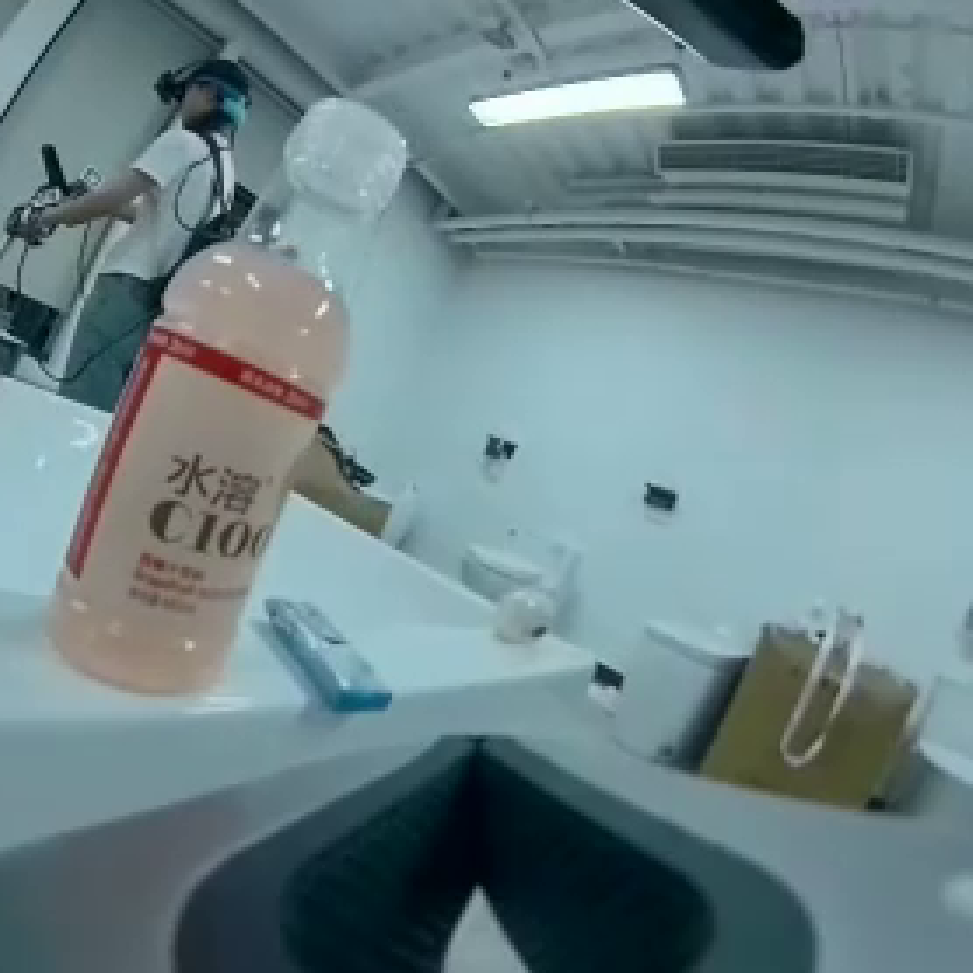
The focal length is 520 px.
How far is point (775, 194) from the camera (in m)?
2.115
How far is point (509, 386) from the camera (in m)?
3.404
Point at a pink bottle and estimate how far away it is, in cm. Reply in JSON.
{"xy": [243, 362], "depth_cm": 13.5}
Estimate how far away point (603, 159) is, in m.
2.787
